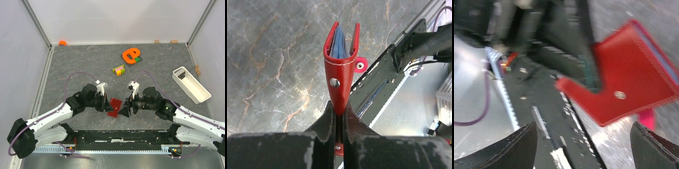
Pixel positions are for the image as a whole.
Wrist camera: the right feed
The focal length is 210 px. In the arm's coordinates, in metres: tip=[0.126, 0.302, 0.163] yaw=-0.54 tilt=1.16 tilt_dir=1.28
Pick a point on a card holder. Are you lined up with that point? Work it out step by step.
Card holder: at (628, 79)
Going straight down, the gripper lands at: (642, 134)
Offset right in the image ≈ 0.021 m (measured parallel to the ground, though from here the point appears left of the landing spot)
Offset up in the image ≈ 0.042 m
Image right, in the arm's axes = (cos(yaw), sin(yaw)) = (cos(-0.54), sin(-0.54)) = (0.858, -0.514)
Image up, in the arm's axes = (-sin(yaw), cos(yaw)) = (0.514, 0.858)
Move = offset right * image right + offset up * image up = 0.021 * (0.858, -0.514) + 0.042 * (0.514, 0.858) = (0.040, 0.025) m
Goal = tip + move = (0.126, 0.302) + (0.040, 0.025) = (0.166, 0.327) m
Distance to move = sqrt(0.040^2 + 0.025^2) = 0.047 m
Lined up (within 0.02 m)? 0.047 >= 0.02, so no
